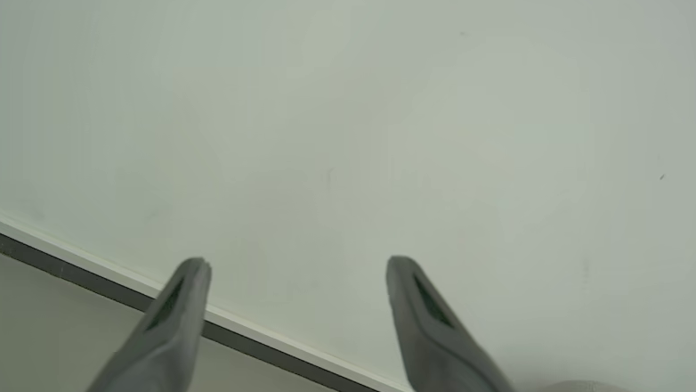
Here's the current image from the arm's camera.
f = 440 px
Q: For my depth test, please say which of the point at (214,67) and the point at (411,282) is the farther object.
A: The point at (214,67)
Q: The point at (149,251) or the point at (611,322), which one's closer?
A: The point at (149,251)
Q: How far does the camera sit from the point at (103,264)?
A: 0.654 metres
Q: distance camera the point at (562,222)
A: 0.682 metres
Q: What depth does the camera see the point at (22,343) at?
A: 0.538 metres
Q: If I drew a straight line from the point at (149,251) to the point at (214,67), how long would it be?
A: 0.310 metres
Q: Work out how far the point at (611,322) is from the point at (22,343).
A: 0.932 metres
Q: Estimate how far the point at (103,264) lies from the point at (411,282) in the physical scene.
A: 0.698 metres
